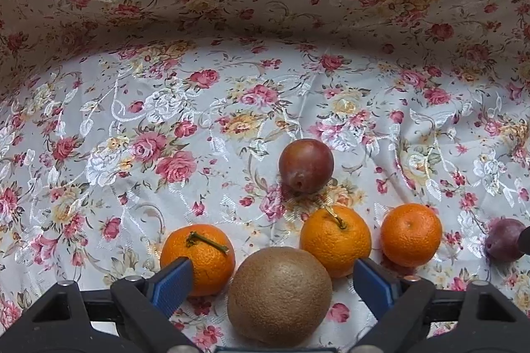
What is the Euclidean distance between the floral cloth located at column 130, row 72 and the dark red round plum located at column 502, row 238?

Measured point to point, the floral cloth located at column 130, row 72 and the dark red round plum located at column 502, row 238 are 335mm apart.

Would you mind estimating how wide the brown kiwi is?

The estimated width of the brown kiwi is 50mm.

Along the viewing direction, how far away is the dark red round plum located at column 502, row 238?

Measured from the camera, the dark red round plum located at column 502, row 238 is 180mm away.

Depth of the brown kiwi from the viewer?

The z-distance from the camera to the brown kiwi is 139mm.

